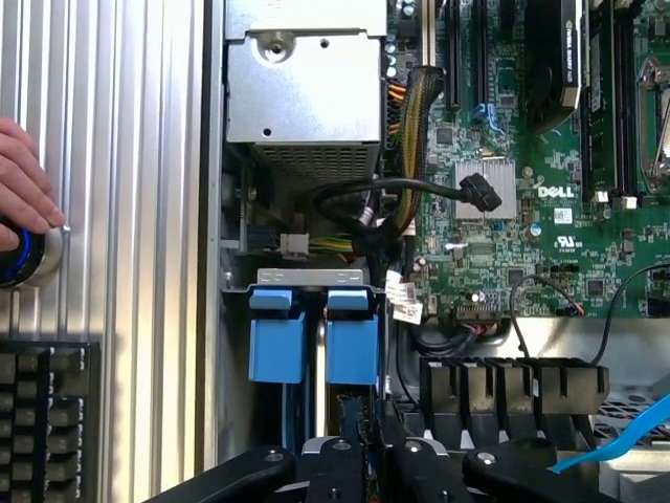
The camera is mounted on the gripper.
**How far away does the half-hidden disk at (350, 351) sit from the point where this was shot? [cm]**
about 17.1 cm

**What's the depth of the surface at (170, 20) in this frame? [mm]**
about 348 mm

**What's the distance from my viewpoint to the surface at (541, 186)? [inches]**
about 12.2 in

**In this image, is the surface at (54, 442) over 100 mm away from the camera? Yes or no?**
yes

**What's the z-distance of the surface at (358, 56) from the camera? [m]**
about 0.167 m

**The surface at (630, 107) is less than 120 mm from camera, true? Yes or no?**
no

